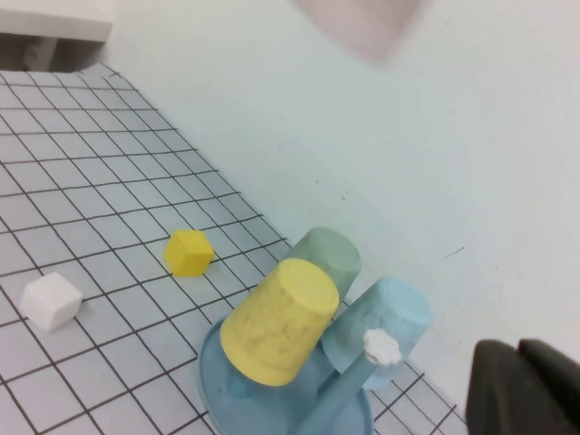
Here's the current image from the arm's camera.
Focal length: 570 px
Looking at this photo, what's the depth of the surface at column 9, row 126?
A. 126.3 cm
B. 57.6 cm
B
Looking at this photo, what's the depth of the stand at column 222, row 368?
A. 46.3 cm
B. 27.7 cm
A
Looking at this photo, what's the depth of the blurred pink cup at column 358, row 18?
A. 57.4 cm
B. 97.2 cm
A
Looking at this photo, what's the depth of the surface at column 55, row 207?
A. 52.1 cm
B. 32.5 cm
A
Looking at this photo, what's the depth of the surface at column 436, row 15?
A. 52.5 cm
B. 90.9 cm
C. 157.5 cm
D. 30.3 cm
A
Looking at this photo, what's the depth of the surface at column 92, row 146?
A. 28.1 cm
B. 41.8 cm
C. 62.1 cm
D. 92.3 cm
C
